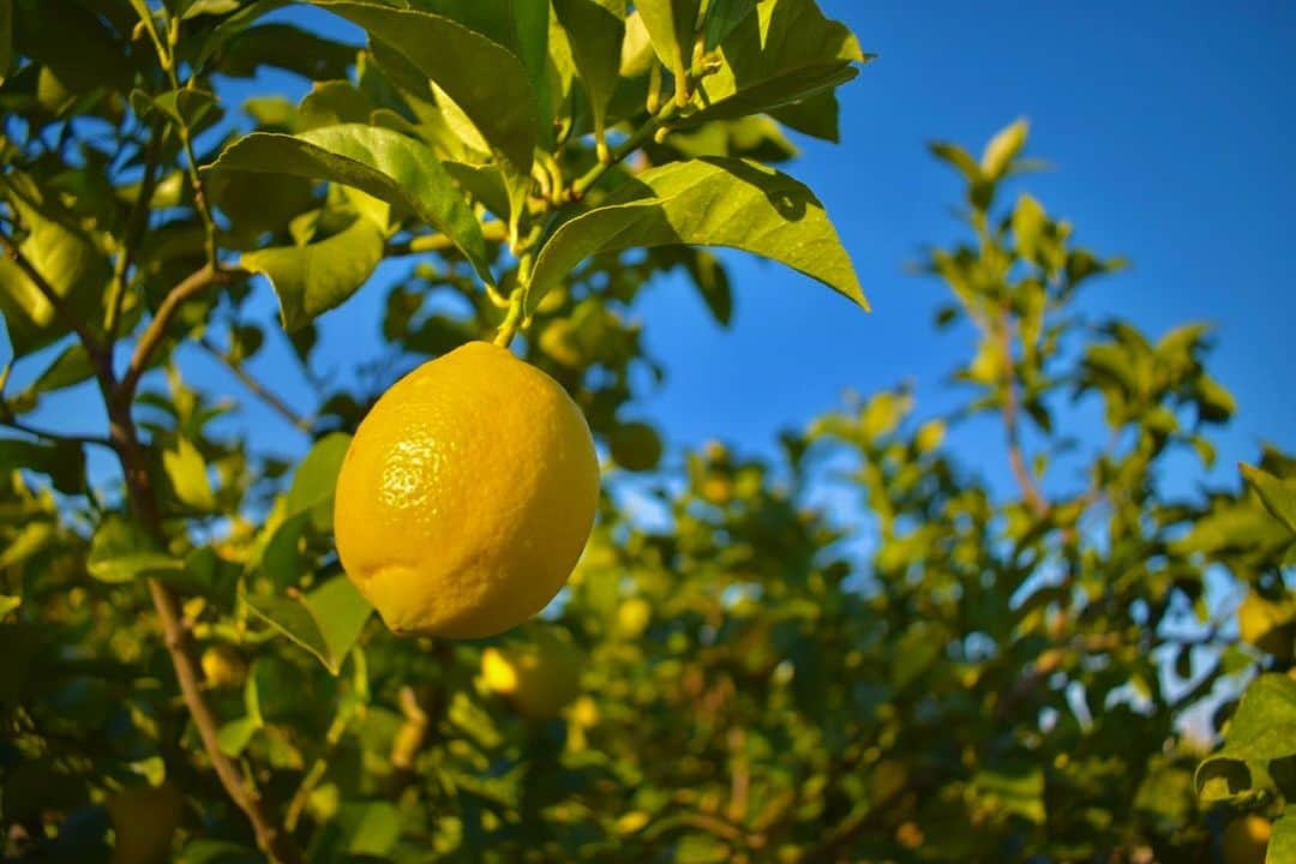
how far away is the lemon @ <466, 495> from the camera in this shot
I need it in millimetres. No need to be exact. 325 mm
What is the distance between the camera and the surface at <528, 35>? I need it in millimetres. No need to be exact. 342 mm
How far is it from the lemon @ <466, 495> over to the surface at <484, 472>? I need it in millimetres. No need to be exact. 7 mm
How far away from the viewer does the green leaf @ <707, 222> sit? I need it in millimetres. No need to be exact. 331 mm
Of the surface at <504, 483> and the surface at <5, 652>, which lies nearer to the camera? the surface at <504, 483>
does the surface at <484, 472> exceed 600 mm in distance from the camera no
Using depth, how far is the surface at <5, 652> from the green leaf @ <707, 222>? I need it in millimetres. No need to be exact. 274 mm
